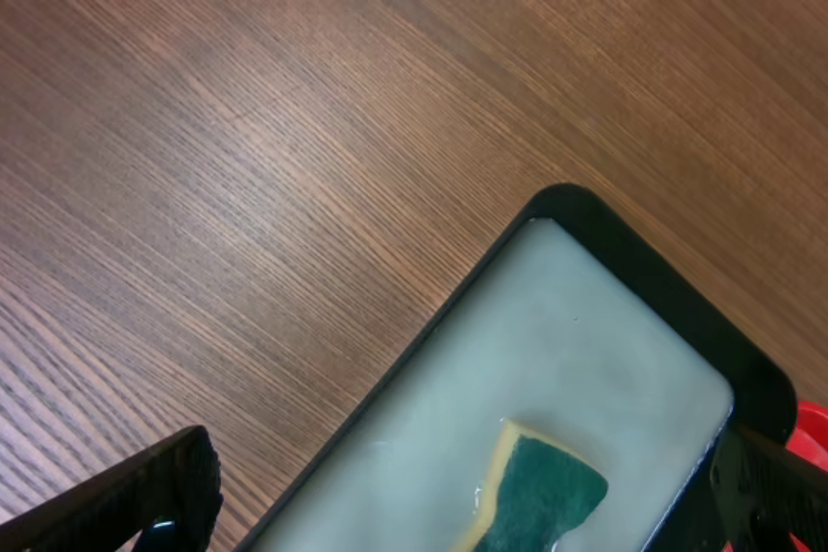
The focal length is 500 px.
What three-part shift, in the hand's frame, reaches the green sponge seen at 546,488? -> Right: 0.039 meters, down: 0.125 meters, forward: 0.100 meters.
